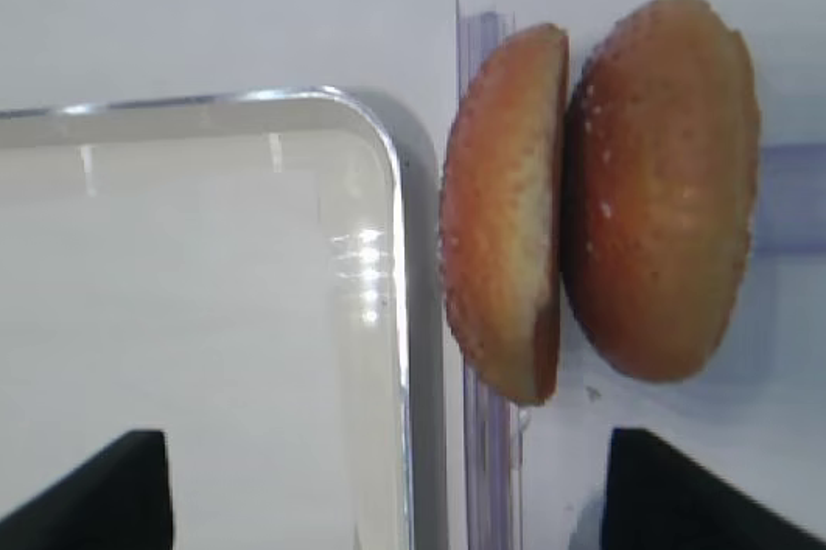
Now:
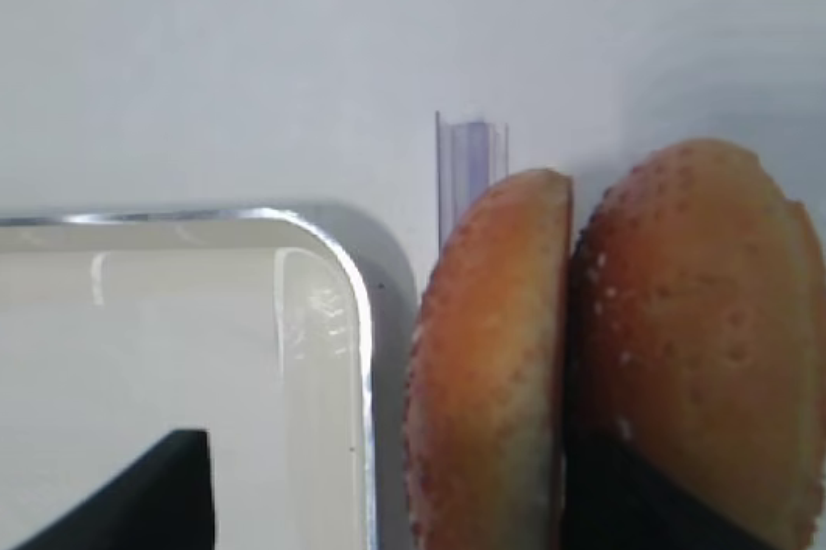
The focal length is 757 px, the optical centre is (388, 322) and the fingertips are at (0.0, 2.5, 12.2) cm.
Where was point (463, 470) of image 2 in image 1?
[486, 226]
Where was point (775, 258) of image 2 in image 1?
[717, 66]
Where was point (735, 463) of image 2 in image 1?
[685, 218]
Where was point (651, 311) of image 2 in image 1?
[625, 115]
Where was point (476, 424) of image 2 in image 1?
[497, 188]
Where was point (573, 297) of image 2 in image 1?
[569, 124]
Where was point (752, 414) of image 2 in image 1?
[697, 179]
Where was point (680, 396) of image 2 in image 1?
[646, 173]
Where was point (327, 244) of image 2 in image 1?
[358, 112]
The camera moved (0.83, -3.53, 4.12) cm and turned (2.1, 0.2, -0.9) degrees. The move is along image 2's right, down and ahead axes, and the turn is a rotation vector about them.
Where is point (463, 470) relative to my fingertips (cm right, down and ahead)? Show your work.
In image 1: (486, 226)
Lens distortion: small
Without the rotation = (486, 226) rotated by (-2.1, -0.2, 0.9) degrees = (484, 256)
Disparity in y = 256 − 470 = -214 px
Pixels from centre = 256 − 322 = -66 px
Depth = (focal length × move down − pixels from centre × move ahead) / disparity = (757 × (-3.53) − (-66) × 4.12) / (-214) = (-2672.21 − (-271.92)) / (-214) = -2400.29 / (-214) = 11.2 cm
Right of the camera = (x − centre x) × depth / focal length = (463 − 388) × 11.2 / 757 = 1.1 cm
Down from the camera = (y − centre y) × depth / focal length = (470 − 322) × 11.2 / 757 = 2.2 cm
Offset = (right, down, depth) − fingertips = (1.1, 2.2, 11.2) − (0.0, 2.5, 12.2) = (1.1, -0.3, -1.0) cm
Between the fingers? yes
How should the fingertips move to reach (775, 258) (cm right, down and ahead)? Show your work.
In image 1: (717, 66)
Lens distortion: small
Without the rotation = (717, 66) rotated by (-2.1, -0.2, 0.9) degrees = (714, 102)
Disparity in y = 102 − 258 = -156 px
Pixels from centre = 102 − 322 = -220 px
Depth = (focal length × move down − pixels from centre × move ahead) / disparity = (757 × (-3.53) − (-220) × 4.12) / (-156) = (-2672.21 − (-906.4)) / (-156) = -1765.81 / (-156) = 11.3 cm
Right of the camera = (x − centre x) × depth / focal length = (775 − 388) × 11.3 / 757 = 5.8 cm
Down from the camera = (y − centre y) × depth / focal length = (258 − 322) × 11.3 / 757 = -1.0 cm
Offset = (right, down, depth) − fingertips = (5.8, -1.0, 11.3) − (0.0, 2.5, 12.2) = (5.8, -3.5, -0.9) cm
Between the fingers? no
